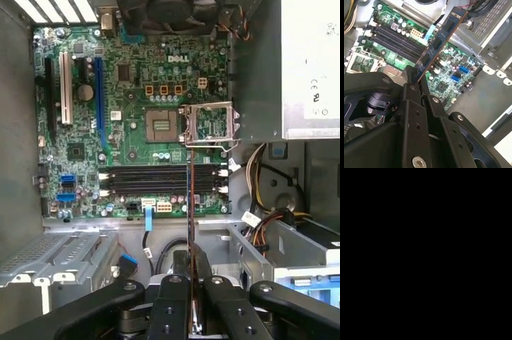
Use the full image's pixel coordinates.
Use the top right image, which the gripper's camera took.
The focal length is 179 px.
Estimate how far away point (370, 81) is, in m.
0.103
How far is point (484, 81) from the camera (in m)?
0.352
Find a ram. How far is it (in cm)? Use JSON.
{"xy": [446, 31], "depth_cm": 13.8}
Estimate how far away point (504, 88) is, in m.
0.296
